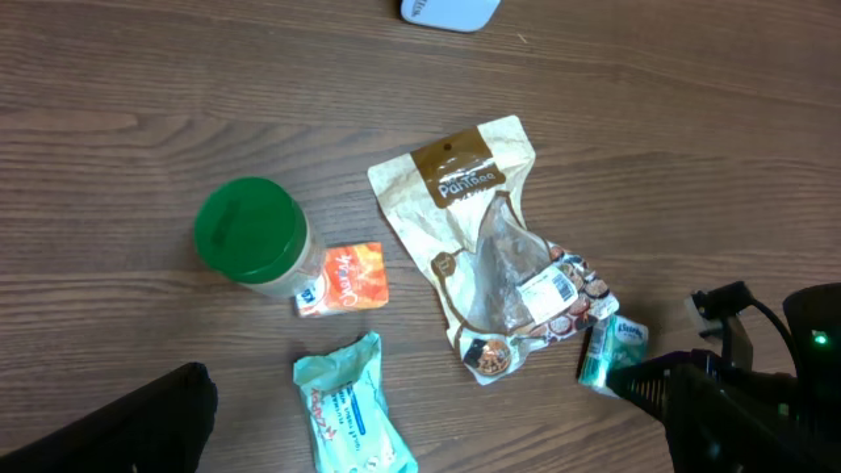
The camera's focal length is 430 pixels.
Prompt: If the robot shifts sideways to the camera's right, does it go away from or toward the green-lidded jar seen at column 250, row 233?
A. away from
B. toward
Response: A

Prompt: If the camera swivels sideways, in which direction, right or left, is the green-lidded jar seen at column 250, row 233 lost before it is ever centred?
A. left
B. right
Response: B

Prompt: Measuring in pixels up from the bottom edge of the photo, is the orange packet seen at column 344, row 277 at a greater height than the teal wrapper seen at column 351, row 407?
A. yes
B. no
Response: A

